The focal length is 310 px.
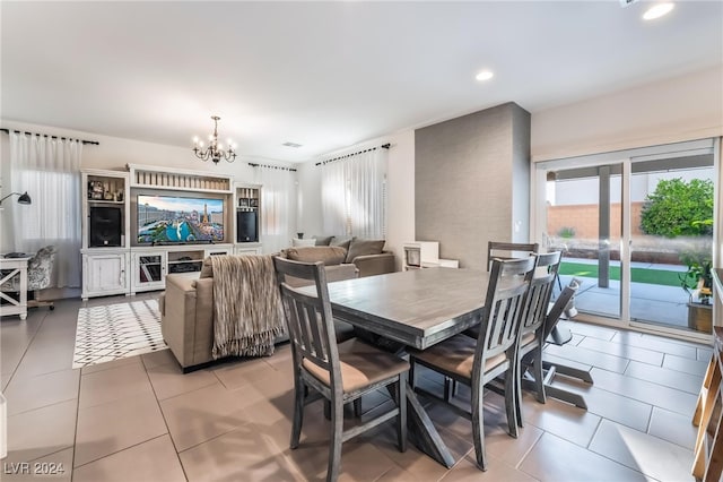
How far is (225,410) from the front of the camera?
193 centimetres

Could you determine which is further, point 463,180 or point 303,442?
point 463,180

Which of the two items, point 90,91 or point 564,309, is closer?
point 564,309

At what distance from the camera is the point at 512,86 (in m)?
3.28

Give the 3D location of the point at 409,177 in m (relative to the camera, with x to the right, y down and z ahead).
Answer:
(0.76, -1.01, 4.89)

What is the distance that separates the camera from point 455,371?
4.99ft

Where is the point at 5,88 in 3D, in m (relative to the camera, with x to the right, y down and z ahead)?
(-3.86, -1.64, 3.33)

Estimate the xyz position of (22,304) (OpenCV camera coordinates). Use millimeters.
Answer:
(-4101, 771, 3721)

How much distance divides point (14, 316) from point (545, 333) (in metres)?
5.83

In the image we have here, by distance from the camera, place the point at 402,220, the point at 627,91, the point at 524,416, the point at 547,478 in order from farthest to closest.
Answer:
the point at 402,220
the point at 627,91
the point at 524,416
the point at 547,478

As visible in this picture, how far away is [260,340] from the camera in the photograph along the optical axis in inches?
104

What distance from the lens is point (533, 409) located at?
194 centimetres

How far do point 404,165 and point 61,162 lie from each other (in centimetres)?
524

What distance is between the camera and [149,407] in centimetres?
194

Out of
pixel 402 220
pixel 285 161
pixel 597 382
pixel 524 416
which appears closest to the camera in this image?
pixel 524 416

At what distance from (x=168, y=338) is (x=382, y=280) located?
1.96 meters

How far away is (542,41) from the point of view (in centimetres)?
250

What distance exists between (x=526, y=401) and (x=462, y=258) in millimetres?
2307

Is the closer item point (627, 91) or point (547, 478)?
point (547, 478)

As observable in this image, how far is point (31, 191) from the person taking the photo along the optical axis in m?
4.44

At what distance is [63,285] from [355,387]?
18.4 ft

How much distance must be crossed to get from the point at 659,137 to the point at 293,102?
3956 millimetres

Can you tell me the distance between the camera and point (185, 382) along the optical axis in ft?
7.41
